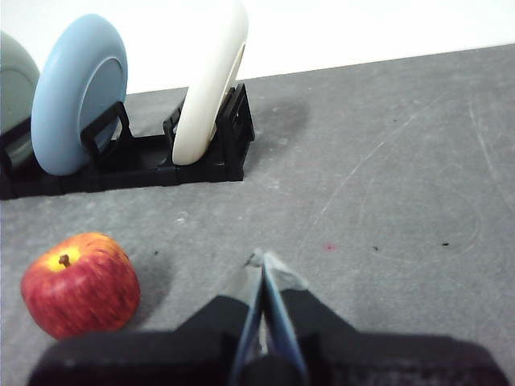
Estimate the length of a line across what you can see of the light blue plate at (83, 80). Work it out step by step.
Physical size ~ 17.9 cm
Edge pixels: (37, 159), (115, 29)
Apparent size = sqrt((115 - 37)**2 + (159 - 29)**2) = 152 px
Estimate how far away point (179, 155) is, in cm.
38.0
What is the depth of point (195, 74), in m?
0.326
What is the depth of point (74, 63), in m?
0.365
